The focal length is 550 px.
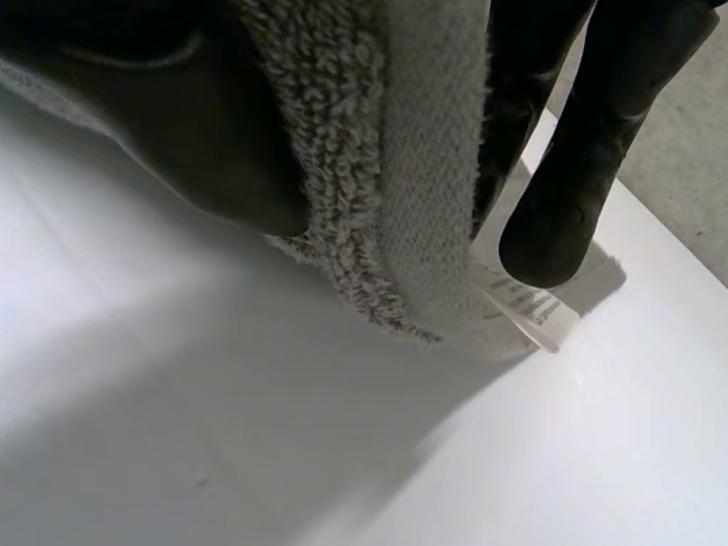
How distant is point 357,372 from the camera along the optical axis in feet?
0.684

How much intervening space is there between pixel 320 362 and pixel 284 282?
0.120ft

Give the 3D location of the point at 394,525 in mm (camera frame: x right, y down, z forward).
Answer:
(10, 81, 173)

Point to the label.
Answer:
(527, 307)

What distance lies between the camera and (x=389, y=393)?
21.0 centimetres

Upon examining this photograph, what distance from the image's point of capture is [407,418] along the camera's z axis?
0.675ft

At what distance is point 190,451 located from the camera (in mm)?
154

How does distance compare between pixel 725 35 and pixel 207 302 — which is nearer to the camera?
pixel 207 302

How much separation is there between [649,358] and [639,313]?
4.7 cm

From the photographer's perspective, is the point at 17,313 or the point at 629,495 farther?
the point at 629,495

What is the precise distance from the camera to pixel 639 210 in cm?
55.6

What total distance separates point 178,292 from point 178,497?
2.78 inches

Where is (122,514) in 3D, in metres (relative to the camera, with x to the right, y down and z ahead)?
(-0.060, 0.060, 0.134)

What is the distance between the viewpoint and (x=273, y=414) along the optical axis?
17.7 cm

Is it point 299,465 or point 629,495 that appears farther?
point 629,495

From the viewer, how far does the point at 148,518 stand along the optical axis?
137 millimetres

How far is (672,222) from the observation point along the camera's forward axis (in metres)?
0.563

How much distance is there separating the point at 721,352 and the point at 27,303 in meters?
0.461
